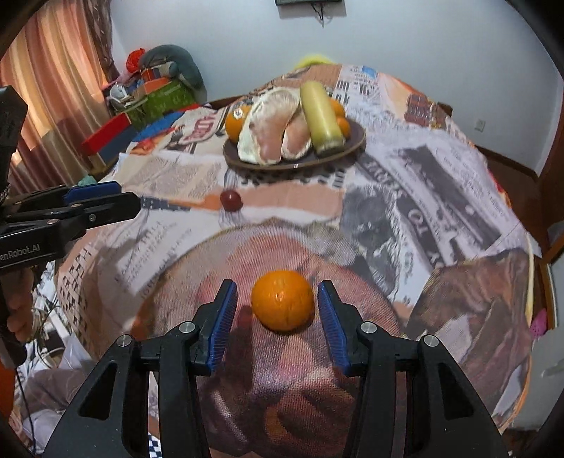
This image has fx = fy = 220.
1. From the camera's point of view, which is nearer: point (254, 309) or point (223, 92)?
Point (254, 309)
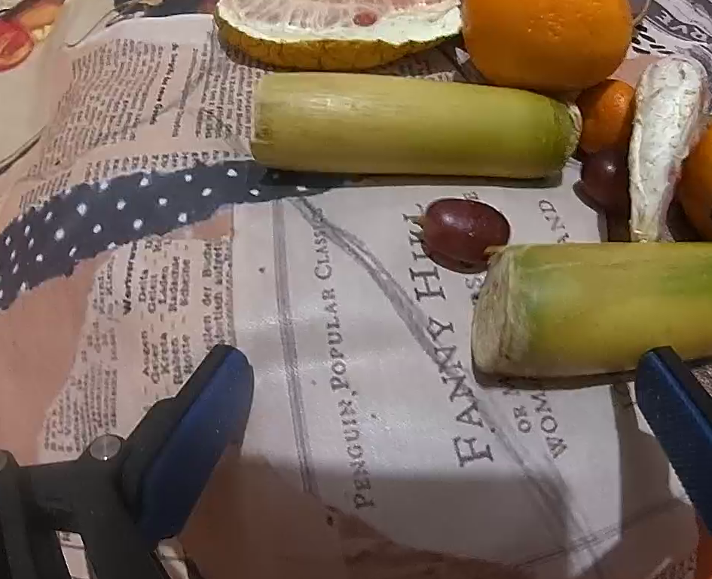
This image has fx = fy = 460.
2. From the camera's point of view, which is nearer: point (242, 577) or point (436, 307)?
Point (242, 577)
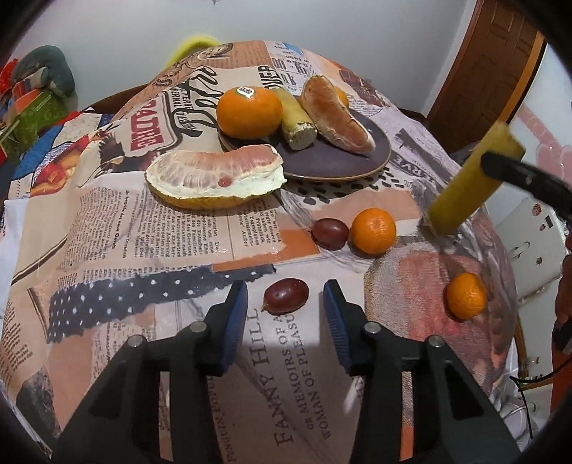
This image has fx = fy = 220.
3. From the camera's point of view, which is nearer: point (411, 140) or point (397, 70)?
Point (411, 140)
